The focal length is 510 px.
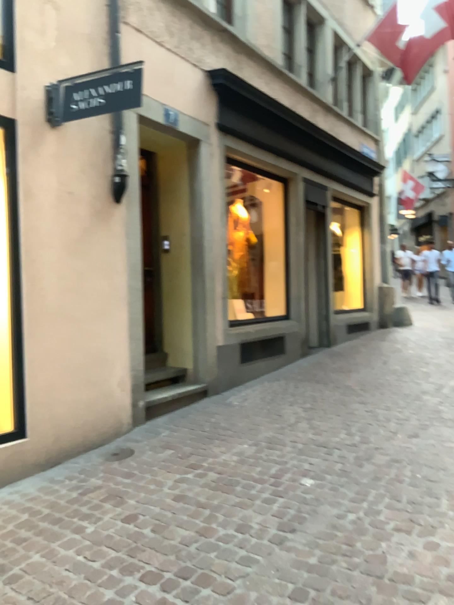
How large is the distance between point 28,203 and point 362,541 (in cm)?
294

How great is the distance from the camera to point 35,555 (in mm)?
2461

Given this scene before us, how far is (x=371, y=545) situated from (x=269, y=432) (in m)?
1.78

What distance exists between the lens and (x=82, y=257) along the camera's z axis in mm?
3934

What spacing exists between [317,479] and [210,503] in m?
0.71

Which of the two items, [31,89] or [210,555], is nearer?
[210,555]

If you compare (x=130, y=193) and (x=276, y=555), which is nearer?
(x=276, y=555)

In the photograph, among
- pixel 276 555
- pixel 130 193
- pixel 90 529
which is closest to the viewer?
pixel 276 555

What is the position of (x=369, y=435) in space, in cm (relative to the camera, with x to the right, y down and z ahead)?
(111, 108, 396)

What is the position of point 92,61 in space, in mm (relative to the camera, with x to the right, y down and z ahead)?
(-1070, -1875, 4066)

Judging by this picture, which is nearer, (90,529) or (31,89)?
(90,529)

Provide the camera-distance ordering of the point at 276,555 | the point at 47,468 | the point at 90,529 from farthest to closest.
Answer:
1. the point at 47,468
2. the point at 90,529
3. the point at 276,555

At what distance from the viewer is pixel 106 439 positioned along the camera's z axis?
13.3 ft

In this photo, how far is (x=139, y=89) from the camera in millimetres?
3711

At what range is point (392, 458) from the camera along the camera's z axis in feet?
11.4

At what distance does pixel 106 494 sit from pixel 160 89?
10.7 ft

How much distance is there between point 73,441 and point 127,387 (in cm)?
68

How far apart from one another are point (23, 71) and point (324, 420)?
3.56m

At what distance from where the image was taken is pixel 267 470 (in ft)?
11.1

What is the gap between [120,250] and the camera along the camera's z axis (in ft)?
13.9

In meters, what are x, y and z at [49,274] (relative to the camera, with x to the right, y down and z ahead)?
(-1.28, -0.16, 3.68)

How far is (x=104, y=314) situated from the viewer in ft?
13.4

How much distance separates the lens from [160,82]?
14.4ft
